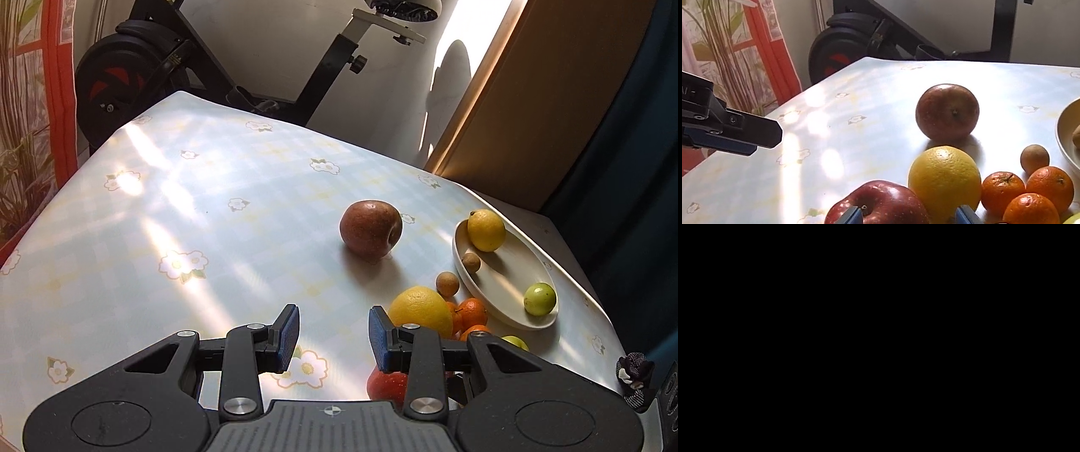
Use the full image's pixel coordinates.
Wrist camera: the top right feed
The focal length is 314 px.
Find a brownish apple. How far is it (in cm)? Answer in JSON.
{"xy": [947, 112], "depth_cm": 30.1}
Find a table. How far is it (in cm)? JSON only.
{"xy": [848, 114], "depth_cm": 44.1}
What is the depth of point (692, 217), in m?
0.29
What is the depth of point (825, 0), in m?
1.33
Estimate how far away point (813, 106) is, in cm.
49.9
